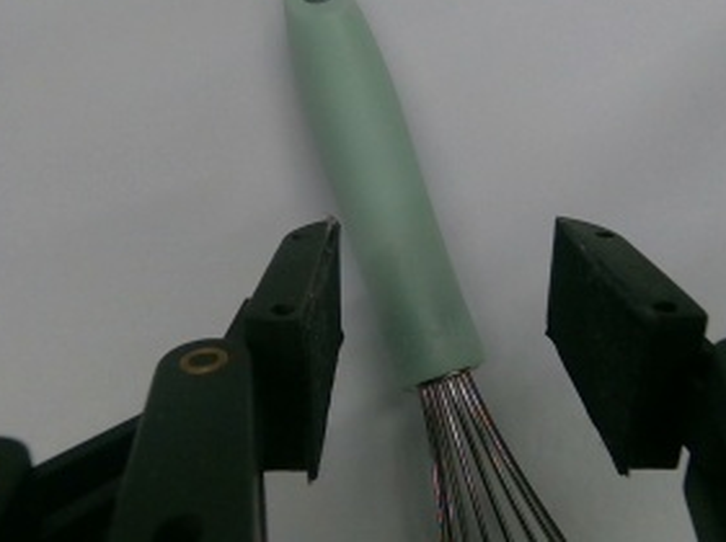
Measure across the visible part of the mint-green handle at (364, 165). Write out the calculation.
Real size ≈ 2.2 cm
Opposite edges: (330, 177), (411, 150)
Size in the image = √((411 - 330)² + (177 - 150)²) = 85 px
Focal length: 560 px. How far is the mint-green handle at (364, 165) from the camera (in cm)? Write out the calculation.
Depth = focal length · real size / size in the image = 560 · 2.2 / 85 = 14.5 cm
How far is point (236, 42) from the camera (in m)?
0.169
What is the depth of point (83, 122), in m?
0.163
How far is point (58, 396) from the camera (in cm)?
14.8
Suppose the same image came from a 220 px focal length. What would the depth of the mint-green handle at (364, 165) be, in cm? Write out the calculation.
Depth = focal length · real size / size in the image = 220 · 2.2 / 85 = 5.7 cm
